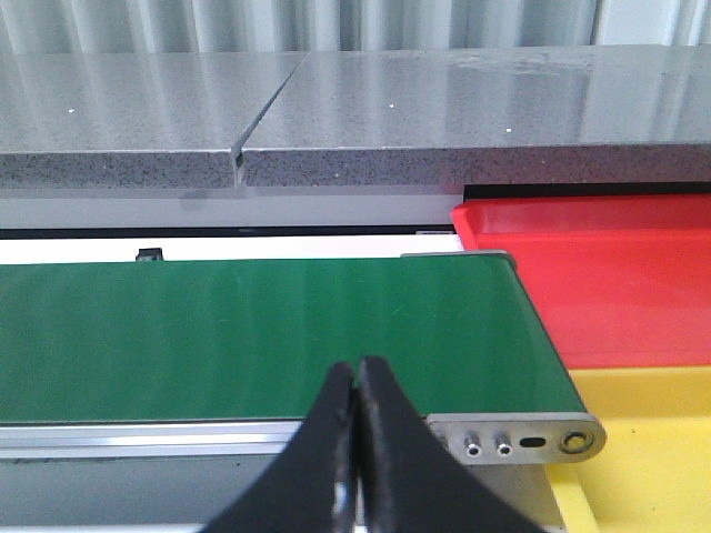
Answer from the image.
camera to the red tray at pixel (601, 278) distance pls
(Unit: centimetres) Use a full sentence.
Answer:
Relative to the camera, the red tray at pixel (601, 278) sits at a depth of 48.1 cm.
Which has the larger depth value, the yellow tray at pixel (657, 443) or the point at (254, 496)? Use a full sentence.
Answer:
Of the yellow tray at pixel (657, 443) and the point at (254, 496), the camera is farther from the yellow tray at pixel (657, 443).
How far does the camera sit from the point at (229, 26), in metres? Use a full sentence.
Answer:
The point at (229, 26) is at a depth of 1.069 m.
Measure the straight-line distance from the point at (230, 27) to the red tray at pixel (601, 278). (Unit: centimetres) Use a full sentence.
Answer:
The distance from the point at (230, 27) to the red tray at pixel (601, 278) is 87.5 cm.
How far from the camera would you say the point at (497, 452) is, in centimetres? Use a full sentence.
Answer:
Relative to the camera, the point at (497, 452) sits at a depth of 24.9 cm.
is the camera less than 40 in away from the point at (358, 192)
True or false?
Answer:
True.
